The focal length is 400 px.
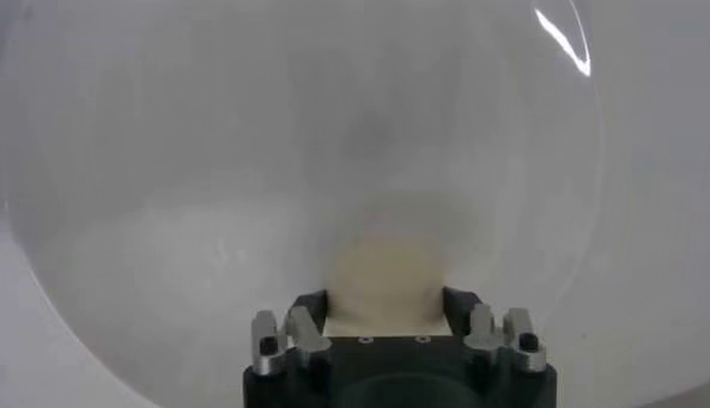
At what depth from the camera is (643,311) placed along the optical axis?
0.293 m

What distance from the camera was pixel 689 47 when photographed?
267 millimetres

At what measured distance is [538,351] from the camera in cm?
15.0

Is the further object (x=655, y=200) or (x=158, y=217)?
(x=655, y=200)

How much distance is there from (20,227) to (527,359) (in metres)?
0.224

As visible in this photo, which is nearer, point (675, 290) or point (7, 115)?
point (7, 115)

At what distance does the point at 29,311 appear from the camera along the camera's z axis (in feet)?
0.652

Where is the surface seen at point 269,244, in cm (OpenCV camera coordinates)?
(-4.6, 2.2, 21.7)

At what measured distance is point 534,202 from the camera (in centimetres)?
25.1

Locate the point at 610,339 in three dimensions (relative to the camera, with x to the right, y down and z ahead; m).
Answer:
(0.193, 0.102, 0.289)

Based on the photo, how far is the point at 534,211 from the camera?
0.828 feet

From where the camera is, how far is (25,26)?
17.0 centimetres

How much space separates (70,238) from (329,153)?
13.2 cm

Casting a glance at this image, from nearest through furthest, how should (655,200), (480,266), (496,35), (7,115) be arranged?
(7,115), (496,35), (480,266), (655,200)

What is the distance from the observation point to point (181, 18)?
19.0cm

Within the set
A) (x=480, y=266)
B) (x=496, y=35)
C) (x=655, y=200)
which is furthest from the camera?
(x=655, y=200)

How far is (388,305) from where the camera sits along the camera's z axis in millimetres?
226

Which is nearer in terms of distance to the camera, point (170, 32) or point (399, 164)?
point (170, 32)

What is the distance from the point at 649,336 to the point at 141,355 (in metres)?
0.355

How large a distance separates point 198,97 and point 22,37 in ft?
0.231

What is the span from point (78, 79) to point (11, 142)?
39 mm

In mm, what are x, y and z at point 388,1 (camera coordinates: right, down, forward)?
(18, -108, 211)

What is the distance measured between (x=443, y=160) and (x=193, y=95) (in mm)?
140
